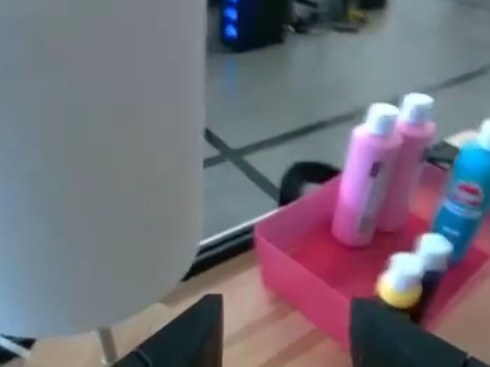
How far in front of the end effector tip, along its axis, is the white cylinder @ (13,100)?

about 0.050 m

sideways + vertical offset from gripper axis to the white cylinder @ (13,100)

0.084 m left, 0.051 m up

